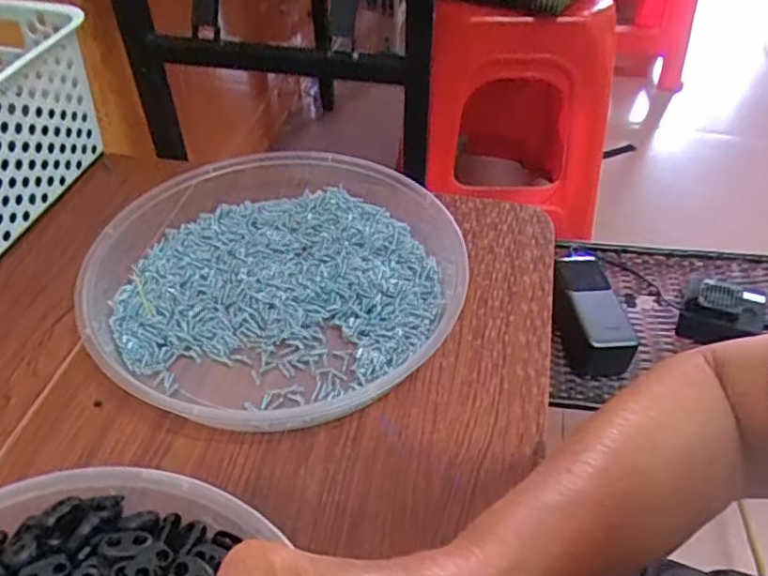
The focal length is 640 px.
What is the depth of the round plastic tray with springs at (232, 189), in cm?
41.7
